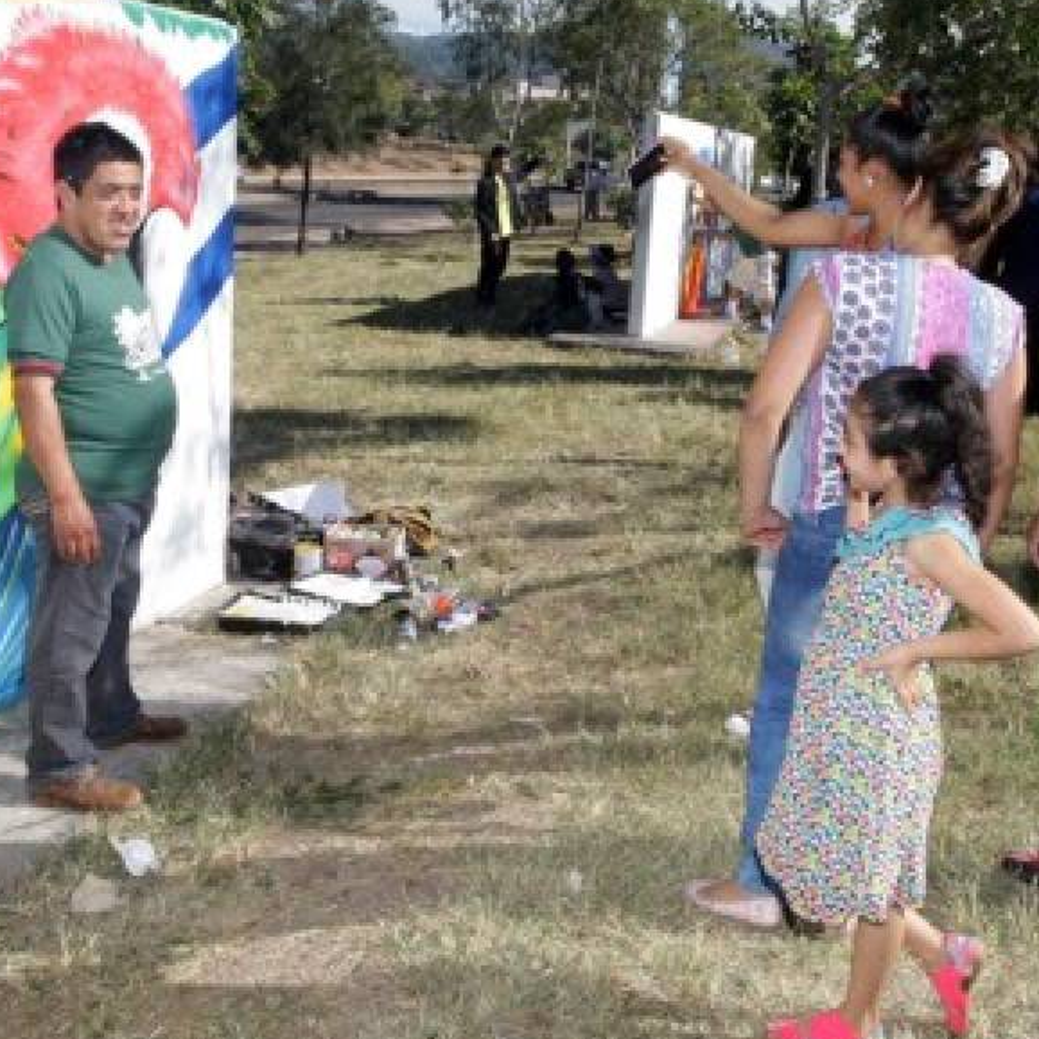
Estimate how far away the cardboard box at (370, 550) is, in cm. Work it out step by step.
Edge pixels: (321, 547), (408, 555)
Physical span ≈ 39.0 cm
Span in the image = √((408 − 321)² + (555 − 547)²) = 87 px
Focal length ≈ 1410 px
Depth = focal length × physical span / span in the image = 1410 × 39.0 / 87 = 632.1 cm
